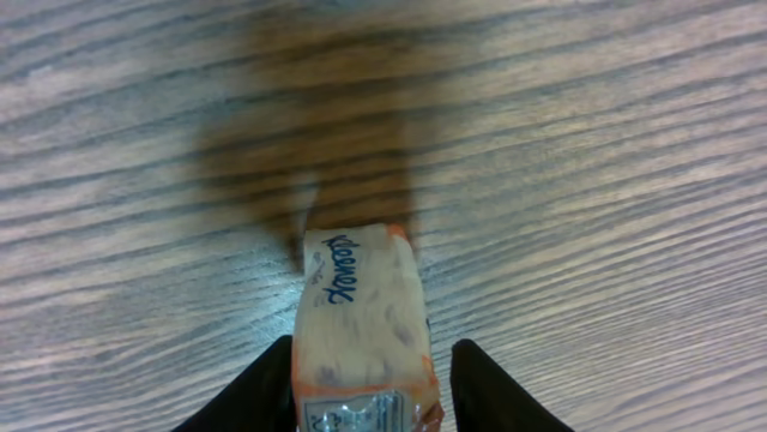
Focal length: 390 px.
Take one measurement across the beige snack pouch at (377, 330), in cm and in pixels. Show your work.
Real span ≈ 2.8 cm
Endpoints: (294, 338), (426, 326)
Span in pixels = √((426 - 294)² + (338 - 326)²) = 133 px
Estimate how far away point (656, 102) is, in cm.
10.5
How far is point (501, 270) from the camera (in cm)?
12.1
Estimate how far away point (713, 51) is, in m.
0.101
